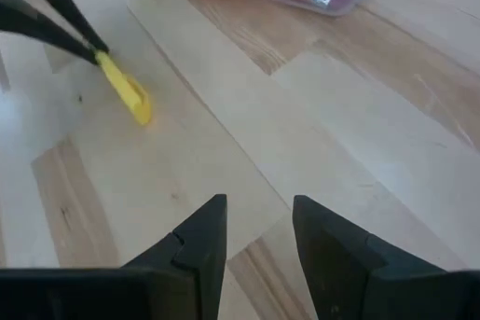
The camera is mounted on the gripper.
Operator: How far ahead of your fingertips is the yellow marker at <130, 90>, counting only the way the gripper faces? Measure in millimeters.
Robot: 123 mm
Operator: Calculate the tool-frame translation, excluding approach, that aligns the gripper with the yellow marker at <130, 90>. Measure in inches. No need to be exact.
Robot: Left 3 in, then up 1 in
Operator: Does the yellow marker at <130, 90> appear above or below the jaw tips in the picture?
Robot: Above
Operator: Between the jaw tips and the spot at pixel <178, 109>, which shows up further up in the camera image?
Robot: The spot at pixel <178, 109>
